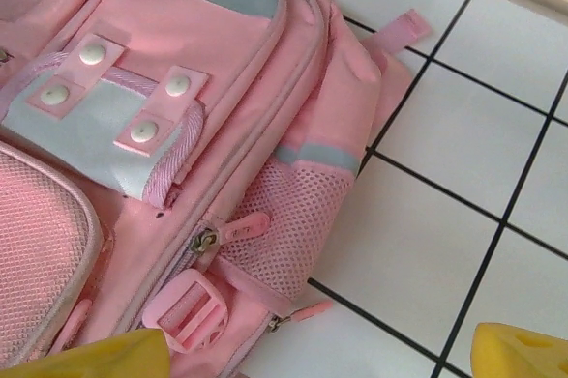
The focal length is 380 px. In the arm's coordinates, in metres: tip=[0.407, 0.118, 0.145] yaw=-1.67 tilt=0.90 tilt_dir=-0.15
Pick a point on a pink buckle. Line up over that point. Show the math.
Pink buckle: at (189, 312)
Spot straight below the gripper: (301, 366)
Gap right in the picture ≈ -0.054 m
Gap up in the picture ≈ 0.022 m
Picture right, in the arm's axes = (cos(yaw), sin(yaw)) = (cos(-1.67), sin(-1.67)) = (-0.099, -0.995)
Picture up, in the arm's axes = (-sin(yaw), cos(yaw)) = (0.995, -0.099)
Move = gap right × picture right + gap up × picture up = -0.054 × (-0.099, -0.995) + 0.022 × (0.995, -0.099) = (0.027, 0.052) m
Goal = tip + move = (0.407, 0.118) + (0.027, 0.052) = (0.434, 0.170) m
Distance to move = √(0.027² + 0.052²) = 0.059 m
Lined up before the move (within 0.02 m)? 0.059 ≥ 0.02, so no
